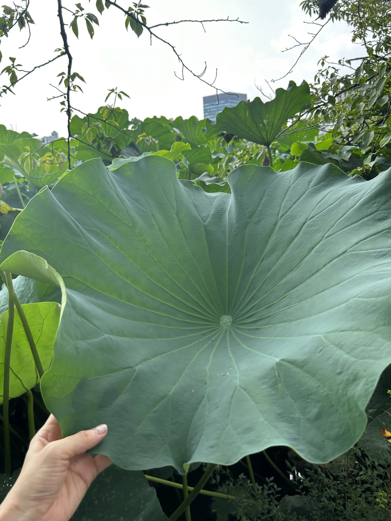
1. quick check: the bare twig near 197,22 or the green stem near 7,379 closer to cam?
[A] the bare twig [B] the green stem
[B] the green stem
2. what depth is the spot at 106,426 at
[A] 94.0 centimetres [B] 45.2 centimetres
[A] 94.0 centimetres
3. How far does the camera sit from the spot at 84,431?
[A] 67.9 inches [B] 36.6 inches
[B] 36.6 inches
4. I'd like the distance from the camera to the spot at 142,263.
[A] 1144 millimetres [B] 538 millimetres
[A] 1144 millimetres
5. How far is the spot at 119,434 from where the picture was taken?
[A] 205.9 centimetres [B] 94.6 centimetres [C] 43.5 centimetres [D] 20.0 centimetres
[B] 94.6 centimetres
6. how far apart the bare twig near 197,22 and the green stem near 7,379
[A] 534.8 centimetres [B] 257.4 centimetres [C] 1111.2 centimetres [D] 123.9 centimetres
[D] 123.9 centimetres
